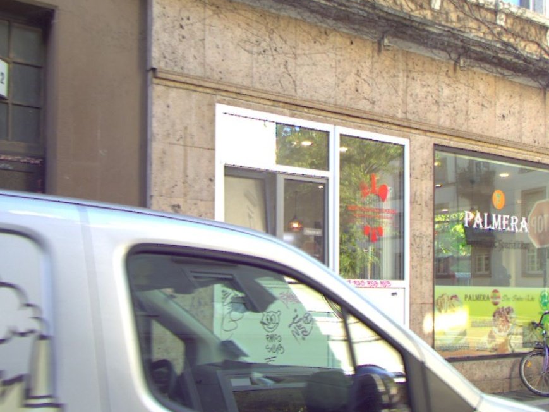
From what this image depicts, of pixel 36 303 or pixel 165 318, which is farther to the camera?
pixel 165 318

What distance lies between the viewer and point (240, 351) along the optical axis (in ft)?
11.0

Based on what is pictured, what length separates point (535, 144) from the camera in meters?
9.84

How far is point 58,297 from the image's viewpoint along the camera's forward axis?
4.77 feet

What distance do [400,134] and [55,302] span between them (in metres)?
7.18

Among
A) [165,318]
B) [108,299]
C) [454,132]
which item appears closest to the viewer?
[108,299]

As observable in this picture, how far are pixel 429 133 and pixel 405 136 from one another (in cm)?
51

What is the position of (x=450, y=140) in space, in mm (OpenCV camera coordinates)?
(2336, -814, 8767)

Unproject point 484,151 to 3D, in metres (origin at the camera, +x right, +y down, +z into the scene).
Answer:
(2.93, -0.71, 9.19)

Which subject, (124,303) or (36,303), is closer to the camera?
(36,303)

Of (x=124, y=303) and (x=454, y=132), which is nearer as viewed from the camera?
(x=124, y=303)

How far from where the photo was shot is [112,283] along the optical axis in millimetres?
1565

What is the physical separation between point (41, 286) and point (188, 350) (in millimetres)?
1872

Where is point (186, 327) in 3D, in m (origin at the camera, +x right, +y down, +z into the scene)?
(-0.46, 0.60, 3.17)

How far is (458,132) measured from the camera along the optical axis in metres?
8.83

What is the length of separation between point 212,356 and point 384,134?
5256mm

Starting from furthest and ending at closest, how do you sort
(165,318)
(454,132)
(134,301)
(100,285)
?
(454,132), (165,318), (134,301), (100,285)

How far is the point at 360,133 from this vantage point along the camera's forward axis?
25.6ft

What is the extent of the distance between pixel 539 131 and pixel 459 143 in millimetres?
1885

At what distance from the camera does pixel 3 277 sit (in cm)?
143

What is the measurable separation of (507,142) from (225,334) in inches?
286

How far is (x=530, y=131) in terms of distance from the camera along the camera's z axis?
9.85 m

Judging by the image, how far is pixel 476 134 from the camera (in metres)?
9.01
